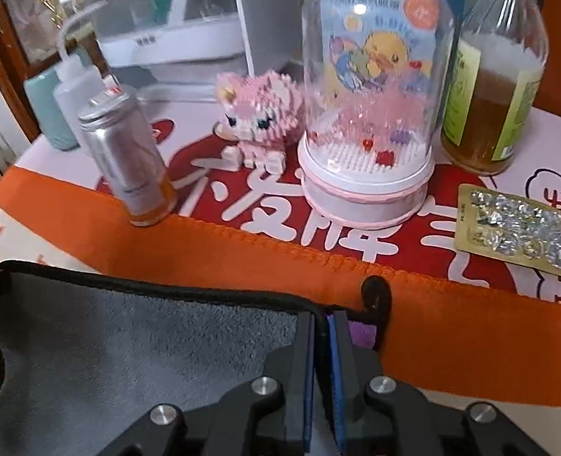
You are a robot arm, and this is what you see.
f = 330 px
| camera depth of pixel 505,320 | 7 inches |
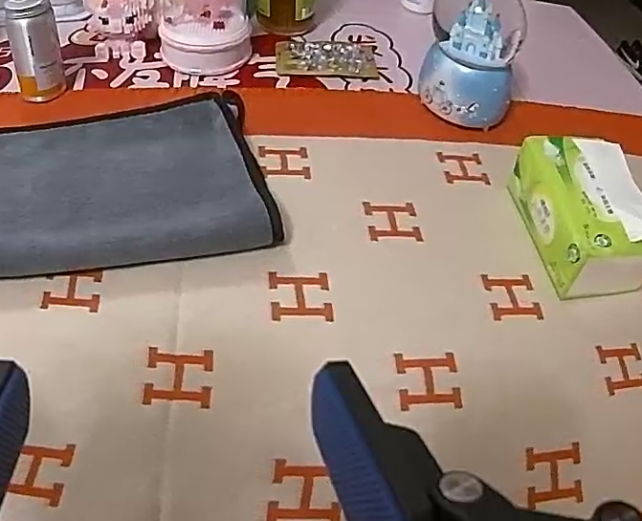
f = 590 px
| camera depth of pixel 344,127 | 23 inches |
